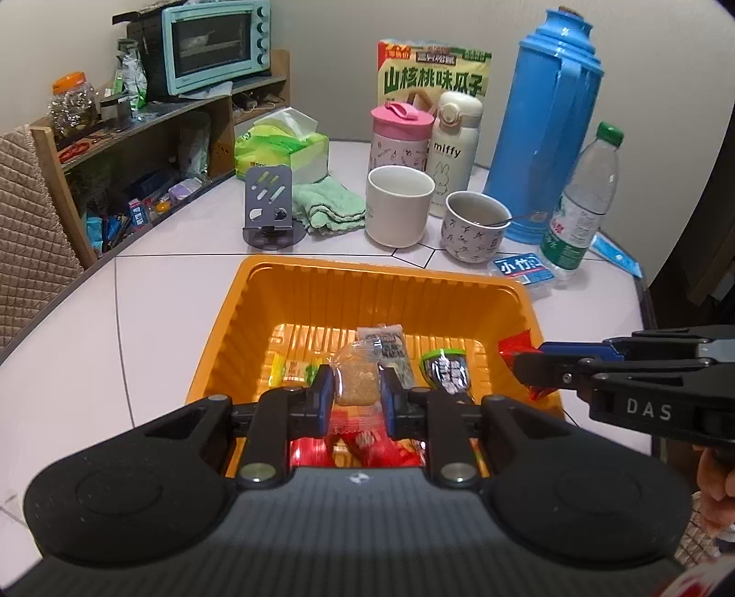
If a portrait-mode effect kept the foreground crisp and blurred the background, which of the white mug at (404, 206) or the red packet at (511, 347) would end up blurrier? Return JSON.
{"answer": "the white mug"}
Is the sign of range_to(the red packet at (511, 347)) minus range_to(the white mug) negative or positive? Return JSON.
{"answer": "negative"}
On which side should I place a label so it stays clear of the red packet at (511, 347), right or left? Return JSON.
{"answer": "left"}
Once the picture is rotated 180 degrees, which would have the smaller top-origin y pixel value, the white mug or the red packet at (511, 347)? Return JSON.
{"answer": "the red packet"}
